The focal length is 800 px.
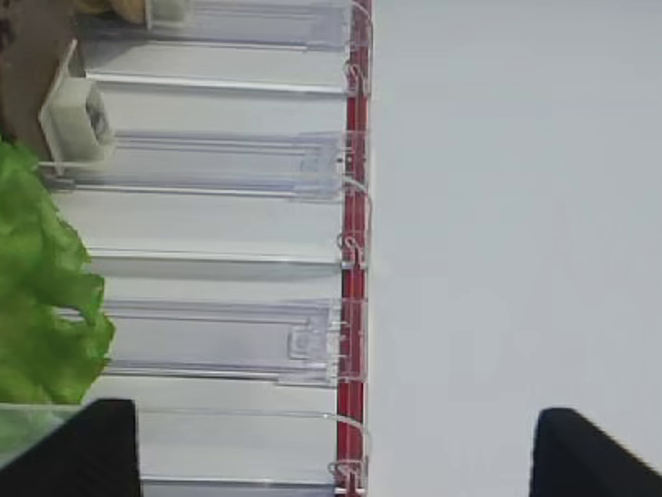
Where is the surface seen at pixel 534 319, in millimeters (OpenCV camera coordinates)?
(86, 30, 338)

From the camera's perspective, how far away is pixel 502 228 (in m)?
0.37

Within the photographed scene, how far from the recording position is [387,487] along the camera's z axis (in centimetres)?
29.4

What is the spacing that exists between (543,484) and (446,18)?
393 millimetres

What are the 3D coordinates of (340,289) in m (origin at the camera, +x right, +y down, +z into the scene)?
(0.004, 0.018, 0.347)

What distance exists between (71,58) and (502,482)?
0.26 metres

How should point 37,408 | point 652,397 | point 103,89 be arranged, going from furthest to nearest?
point 103,89 > point 652,397 > point 37,408

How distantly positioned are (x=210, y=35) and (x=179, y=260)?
0.524 ft

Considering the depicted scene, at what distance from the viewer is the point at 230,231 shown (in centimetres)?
36.7

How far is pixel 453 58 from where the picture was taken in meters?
0.45

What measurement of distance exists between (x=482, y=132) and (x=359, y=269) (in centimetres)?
11.0

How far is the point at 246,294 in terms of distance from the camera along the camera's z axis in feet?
1.13

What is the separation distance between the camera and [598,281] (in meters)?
0.35

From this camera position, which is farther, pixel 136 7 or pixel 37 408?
pixel 136 7

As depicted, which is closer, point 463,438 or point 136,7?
point 463,438

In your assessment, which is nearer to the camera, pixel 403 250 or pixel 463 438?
pixel 463 438

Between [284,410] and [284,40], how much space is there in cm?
22.9

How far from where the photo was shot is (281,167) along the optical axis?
0.39 m

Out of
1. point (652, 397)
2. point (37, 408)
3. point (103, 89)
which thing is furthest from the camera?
point (103, 89)

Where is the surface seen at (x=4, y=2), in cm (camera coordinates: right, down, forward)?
(-12.6, -9.5, 31.9)

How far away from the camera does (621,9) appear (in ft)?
1.56

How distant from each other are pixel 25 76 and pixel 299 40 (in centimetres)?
16.6

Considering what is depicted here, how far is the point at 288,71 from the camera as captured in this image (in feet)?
1.43
